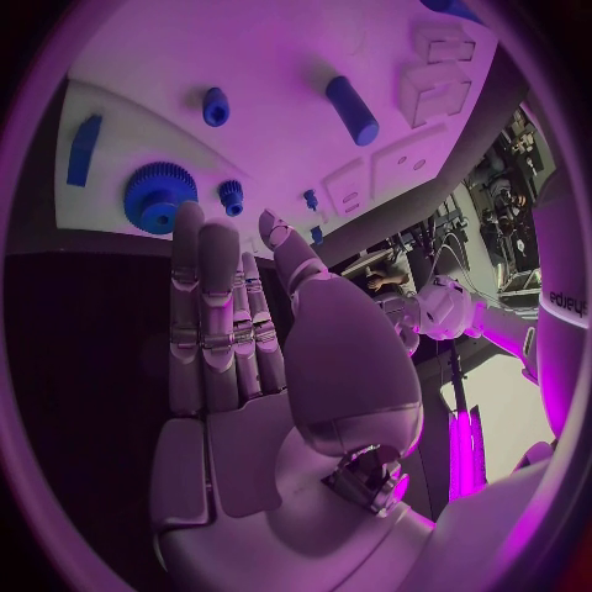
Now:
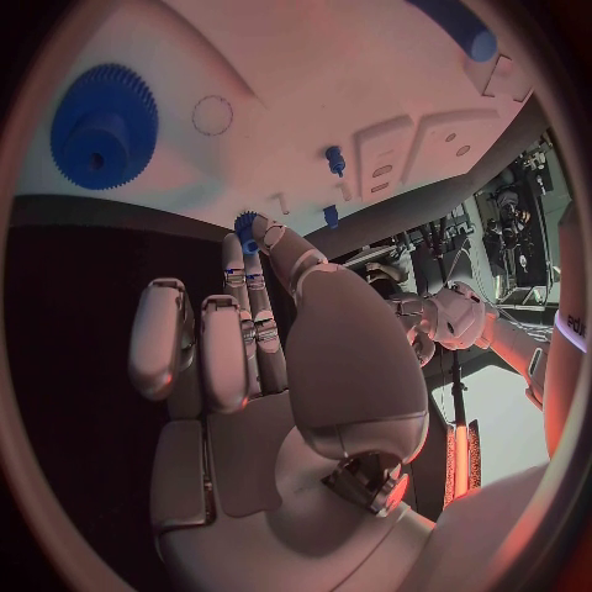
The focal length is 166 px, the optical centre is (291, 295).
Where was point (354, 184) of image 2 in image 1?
[330, 210]
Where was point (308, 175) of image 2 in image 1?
[294, 210]
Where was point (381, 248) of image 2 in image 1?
[378, 252]
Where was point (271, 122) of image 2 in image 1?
[265, 186]
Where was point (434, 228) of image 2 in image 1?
[424, 228]
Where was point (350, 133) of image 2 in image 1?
[319, 180]
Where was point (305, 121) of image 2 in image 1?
[286, 181]
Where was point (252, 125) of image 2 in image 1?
[252, 189]
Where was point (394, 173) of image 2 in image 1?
[361, 196]
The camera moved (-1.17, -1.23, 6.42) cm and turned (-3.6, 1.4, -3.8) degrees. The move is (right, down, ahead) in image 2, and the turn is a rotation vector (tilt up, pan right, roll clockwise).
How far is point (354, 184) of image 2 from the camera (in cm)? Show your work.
Match in image 1: (330, 210)
Lens distortion: too large to triangulate
Depth by eye ≈ 17.8 cm
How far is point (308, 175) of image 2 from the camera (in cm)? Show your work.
Match in image 1: (294, 210)
Lens distortion: too large to triangulate
Depth by eye ≈ 14.7 cm
